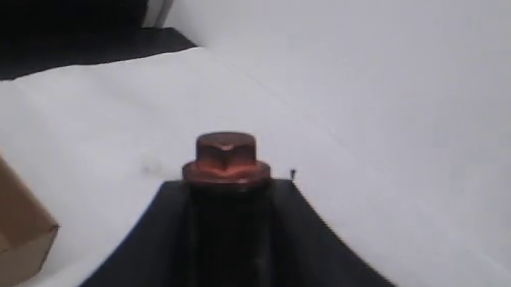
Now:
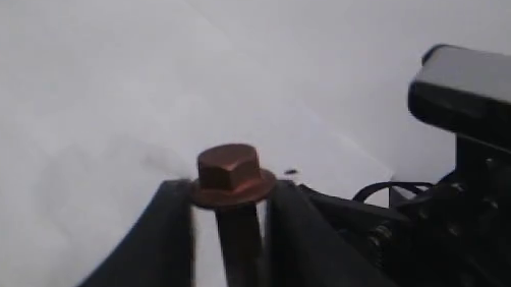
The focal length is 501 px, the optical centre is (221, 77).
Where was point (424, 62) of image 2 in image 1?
moved
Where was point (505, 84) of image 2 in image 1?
moved
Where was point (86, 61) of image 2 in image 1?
hidden
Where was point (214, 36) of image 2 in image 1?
[334, 149]
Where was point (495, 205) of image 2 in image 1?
moved
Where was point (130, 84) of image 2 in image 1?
hidden
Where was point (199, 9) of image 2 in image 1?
[318, 124]
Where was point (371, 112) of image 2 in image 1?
out of view
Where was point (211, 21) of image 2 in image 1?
[330, 135]
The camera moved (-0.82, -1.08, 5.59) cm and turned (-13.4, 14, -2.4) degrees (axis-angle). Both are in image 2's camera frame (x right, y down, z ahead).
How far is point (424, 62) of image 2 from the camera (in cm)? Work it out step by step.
Same point in image 1: it moved, so can't triangulate
Depth by eye: about 22.0 cm
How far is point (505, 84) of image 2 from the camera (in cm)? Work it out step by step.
Same point in image 1: it moved, so can't triangulate
Depth by eye: about 19.4 cm
